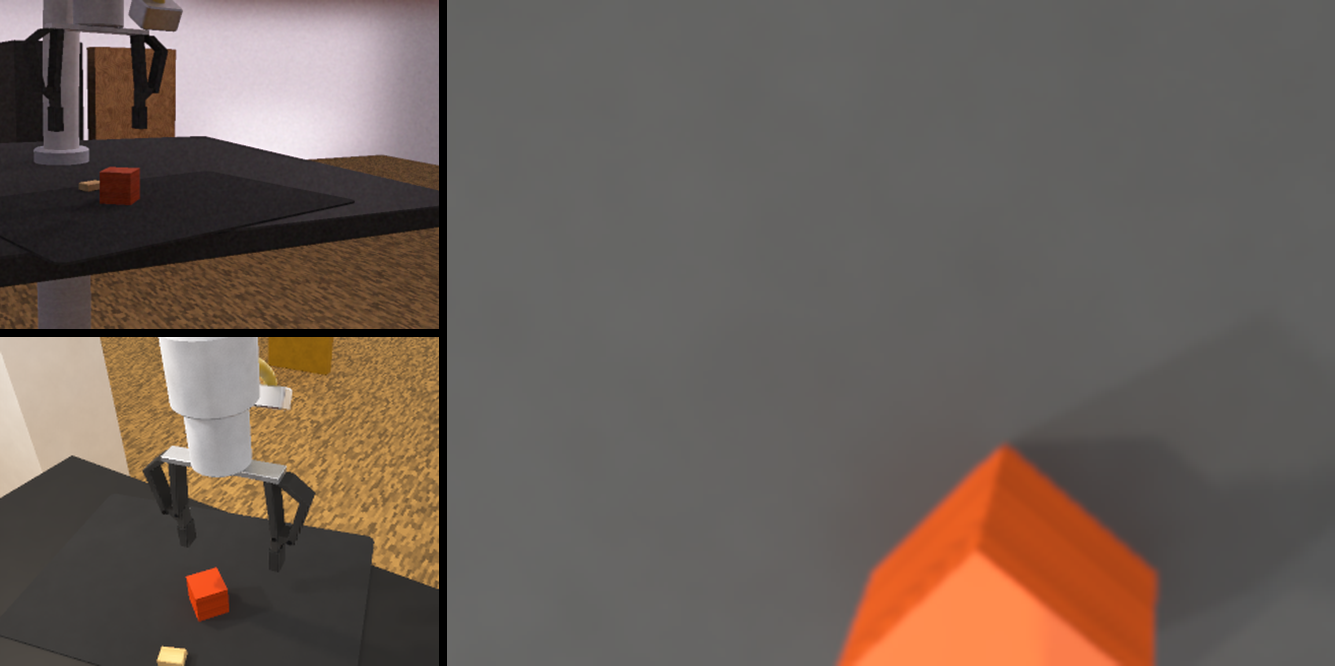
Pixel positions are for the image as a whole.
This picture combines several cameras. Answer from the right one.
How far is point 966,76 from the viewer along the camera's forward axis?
19.6cm

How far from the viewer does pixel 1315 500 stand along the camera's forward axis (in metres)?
0.209

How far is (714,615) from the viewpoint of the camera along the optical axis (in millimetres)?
243

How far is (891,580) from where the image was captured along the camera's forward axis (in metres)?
0.215

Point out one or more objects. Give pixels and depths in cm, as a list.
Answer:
- cube [1001, 632]: 18.8 cm

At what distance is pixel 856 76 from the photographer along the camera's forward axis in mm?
200

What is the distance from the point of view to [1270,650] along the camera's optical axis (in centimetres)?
22.2

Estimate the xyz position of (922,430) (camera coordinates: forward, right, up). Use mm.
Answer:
(220, 5, -17)

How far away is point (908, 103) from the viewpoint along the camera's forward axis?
0.199 m

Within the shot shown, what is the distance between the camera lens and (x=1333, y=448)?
0.673ft
